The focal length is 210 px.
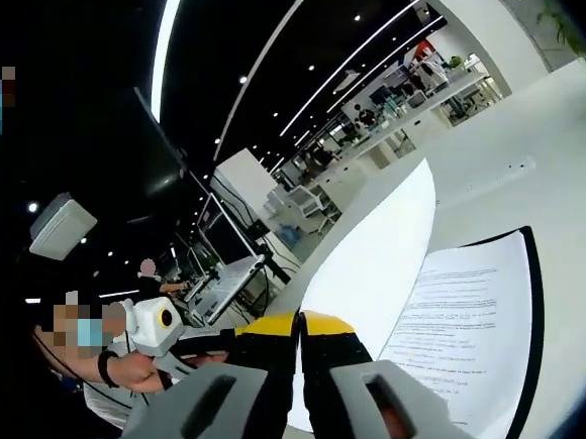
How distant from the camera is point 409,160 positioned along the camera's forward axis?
81.3cm

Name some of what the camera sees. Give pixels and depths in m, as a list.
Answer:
- sheet [377,266]: 0.136 m

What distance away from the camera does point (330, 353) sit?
71 mm

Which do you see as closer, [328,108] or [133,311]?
[133,311]

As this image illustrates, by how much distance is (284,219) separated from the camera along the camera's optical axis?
170.33 inches

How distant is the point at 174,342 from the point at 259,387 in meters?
0.246

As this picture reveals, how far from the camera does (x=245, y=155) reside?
5.013 m

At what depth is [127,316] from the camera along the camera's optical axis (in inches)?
7.06

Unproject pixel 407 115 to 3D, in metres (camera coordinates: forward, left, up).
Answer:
(2.265, -1.498, 1.370)

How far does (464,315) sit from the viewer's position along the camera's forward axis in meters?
0.161

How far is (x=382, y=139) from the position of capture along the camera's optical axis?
2.299 m

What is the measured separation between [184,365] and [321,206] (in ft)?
10.597

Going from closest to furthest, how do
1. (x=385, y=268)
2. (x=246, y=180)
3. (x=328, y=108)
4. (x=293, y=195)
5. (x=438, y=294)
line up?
(x=385, y=268)
(x=438, y=294)
(x=293, y=195)
(x=246, y=180)
(x=328, y=108)

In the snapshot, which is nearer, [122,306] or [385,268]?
[385,268]

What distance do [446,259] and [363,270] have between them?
209 millimetres

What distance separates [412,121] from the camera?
182.5cm

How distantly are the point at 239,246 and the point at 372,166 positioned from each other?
2.528 meters

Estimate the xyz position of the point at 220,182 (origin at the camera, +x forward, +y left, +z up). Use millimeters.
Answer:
(4739, 1688, 875)
